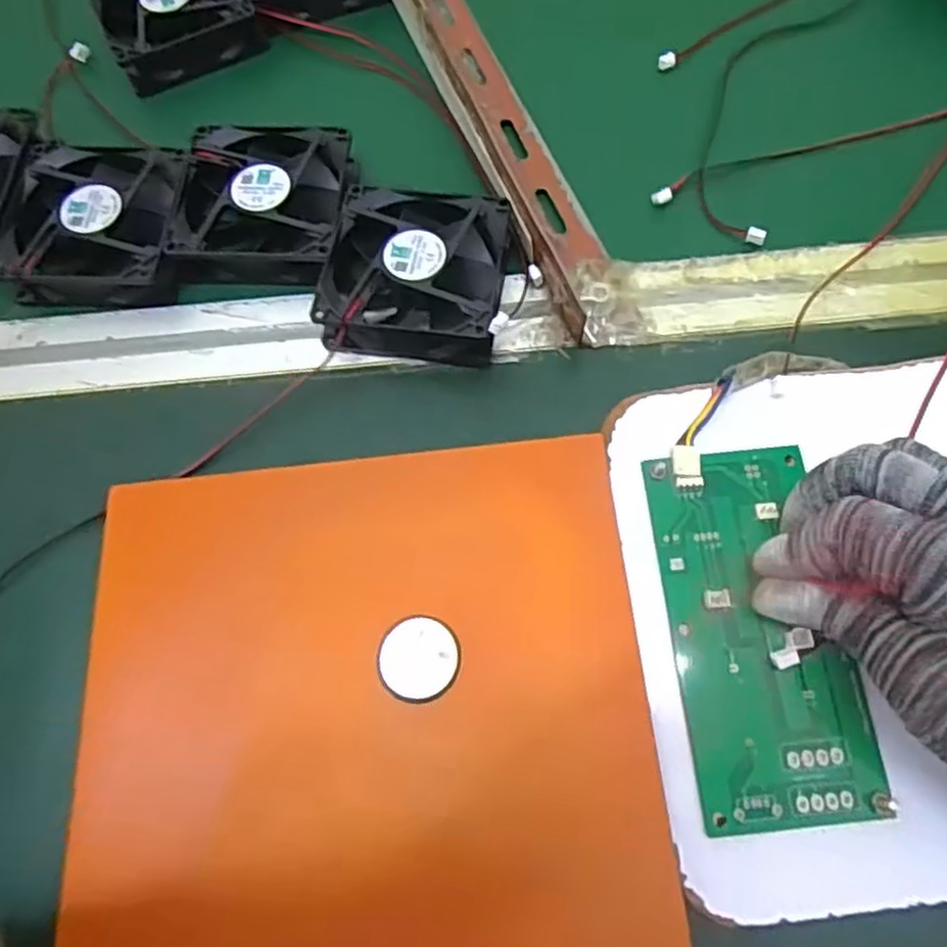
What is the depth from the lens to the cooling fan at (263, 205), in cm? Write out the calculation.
Opposite edges: (182, 184), (357, 183)
Physical size parallel to the image plane: about 8.7 cm
Size in the image = sqrt((357 - 182)^2 + (184 - 183)^2) = 175 px
Focal length: about 740 px
Depth = focal length * physical size / size in the image = 740 * 8.7 / 175 = 36.8 cm
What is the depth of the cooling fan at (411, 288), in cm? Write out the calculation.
Opposite edges: (318, 281), (505, 279)
Physical size parallel to the image plane: about 8.8 cm
Size in the image = sqrt((505 - 318)^2 + (281 - 279)^2) = 187 px
Depth = focal length * physical size / size in the image = 740 * 8.8 / 187 = 34.8 cm
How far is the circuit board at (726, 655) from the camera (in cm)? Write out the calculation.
Opposite edges: (732, 451), (801, 828)
Physical size parallel to the image plane: about 14.2 cm
Size in the image = sqrt((801 - 732)^2 + (828 - 451)^2) = 383 px
Depth = focal length * physical size / size in the image = 740 * 14.2 / 383 = 27.4 cm
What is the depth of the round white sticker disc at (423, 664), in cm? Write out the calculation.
Opposite edges: (418, 615), (418, 704)
Physical size parallel to the image plane: about 3.2 cm
Size in the image = 704 - 615 = 89 px
Depth = focal length * physical size / size in the image = 740 * 3.2 / 89 = 26.6 cm
